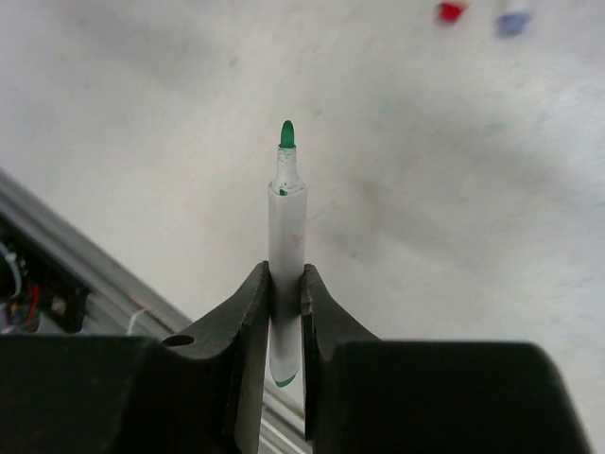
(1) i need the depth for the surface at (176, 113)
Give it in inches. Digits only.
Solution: 10
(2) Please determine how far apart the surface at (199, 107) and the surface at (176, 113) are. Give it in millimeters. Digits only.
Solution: 22
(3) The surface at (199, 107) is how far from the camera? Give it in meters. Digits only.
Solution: 0.25
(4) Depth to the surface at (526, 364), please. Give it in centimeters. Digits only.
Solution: 3
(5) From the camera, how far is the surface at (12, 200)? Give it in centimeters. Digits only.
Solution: 39
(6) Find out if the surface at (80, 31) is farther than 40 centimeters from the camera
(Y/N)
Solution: N
